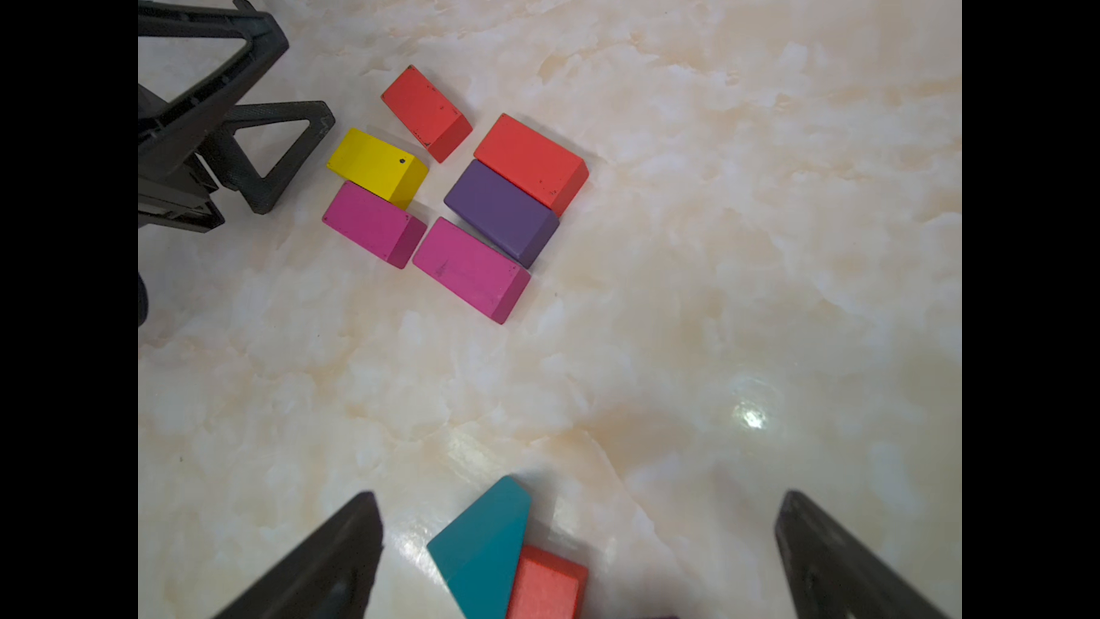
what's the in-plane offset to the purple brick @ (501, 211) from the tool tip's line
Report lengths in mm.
left: 42, then up: 27
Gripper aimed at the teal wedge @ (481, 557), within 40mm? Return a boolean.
false
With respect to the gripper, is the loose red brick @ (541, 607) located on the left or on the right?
left
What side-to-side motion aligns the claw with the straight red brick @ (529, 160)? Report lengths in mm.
left: 28
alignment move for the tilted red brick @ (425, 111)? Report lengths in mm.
left: 95, then up: 68
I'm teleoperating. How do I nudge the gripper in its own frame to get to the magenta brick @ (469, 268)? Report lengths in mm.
left: 58, then up: 3, then forward: 129
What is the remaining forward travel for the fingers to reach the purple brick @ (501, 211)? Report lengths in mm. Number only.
146
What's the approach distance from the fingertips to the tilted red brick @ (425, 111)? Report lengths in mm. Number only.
204
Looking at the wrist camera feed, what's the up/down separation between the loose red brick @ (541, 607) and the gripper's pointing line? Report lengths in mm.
down: 87
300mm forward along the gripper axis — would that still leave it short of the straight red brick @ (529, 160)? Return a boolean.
false
